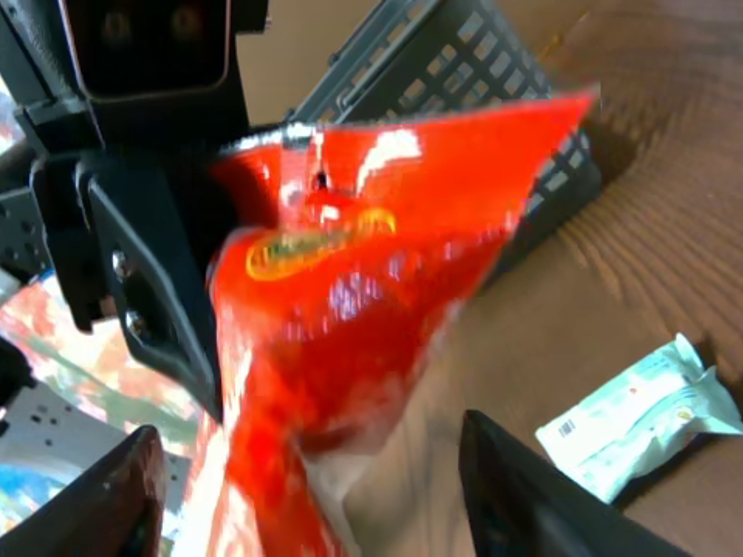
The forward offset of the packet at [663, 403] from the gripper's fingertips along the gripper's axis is 192 mm.
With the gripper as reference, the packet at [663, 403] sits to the right.
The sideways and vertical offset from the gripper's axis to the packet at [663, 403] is 238 mm to the right and 140 mm down.
